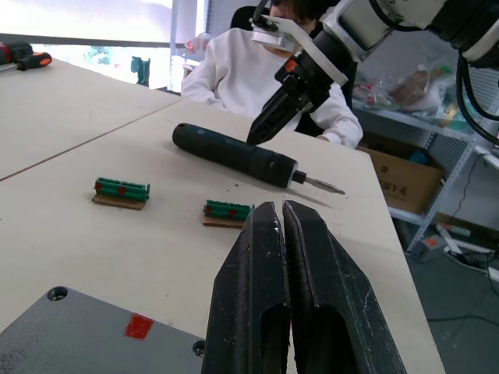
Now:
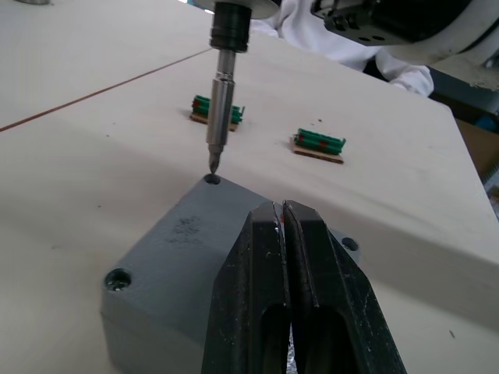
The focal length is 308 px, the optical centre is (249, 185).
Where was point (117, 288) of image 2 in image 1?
on the gripper
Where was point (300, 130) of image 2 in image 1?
[208, 202]
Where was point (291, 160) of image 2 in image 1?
[201, 233]
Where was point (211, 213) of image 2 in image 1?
[45, 337]
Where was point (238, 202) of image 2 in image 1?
[84, 316]
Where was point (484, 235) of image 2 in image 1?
[394, 286]
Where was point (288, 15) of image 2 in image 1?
[223, 77]
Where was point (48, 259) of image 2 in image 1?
out of view
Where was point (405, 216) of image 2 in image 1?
hidden
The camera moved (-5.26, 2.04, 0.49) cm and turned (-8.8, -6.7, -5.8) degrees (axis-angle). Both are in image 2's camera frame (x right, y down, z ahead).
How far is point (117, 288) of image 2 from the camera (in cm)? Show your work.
In image 1: it moves with the camera, so can't triangulate
Depth by eye ≈ 9.3 cm
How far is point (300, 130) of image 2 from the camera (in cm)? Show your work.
In image 1: (208, 202)
Lens distortion: small
With the camera's turn undone = (208, 202) rotated by (8.8, 6.7, 5.8) degrees = (245, 152)
Disparity in x = 245 - 300 = -55 px
Pixels from centre = 245 - 249 = -4 px
Depth = (focal length * move right - pixels from centre * move ahead) / disparity = (308 * (-5.26) - (-4) * 0.49) / (-55) = (-1620.08 - (-1.96)) / (-55) = -1618.12 / (-55) = 29.4 cm
